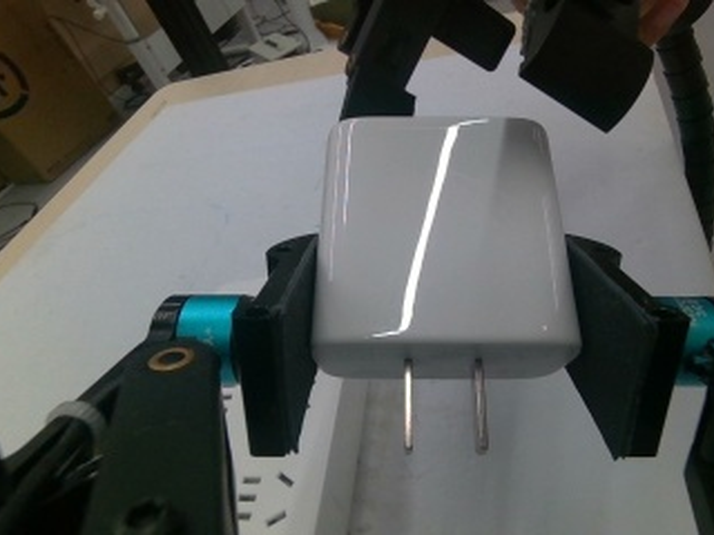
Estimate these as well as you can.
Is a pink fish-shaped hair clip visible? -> no
Is the spot at 632,235 out past 42 centimeters from the camera? -> no
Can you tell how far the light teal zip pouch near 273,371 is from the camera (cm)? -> I can't see the light teal zip pouch here.
how far away is the spot at 338,148 from the camera in this shot
Report lengths in cm. -> Around 9.1 centimeters.
Need depth of the white charger near 440,239 from the camera. Report lengths in cm. -> Somewhere near 8.0 centimeters.
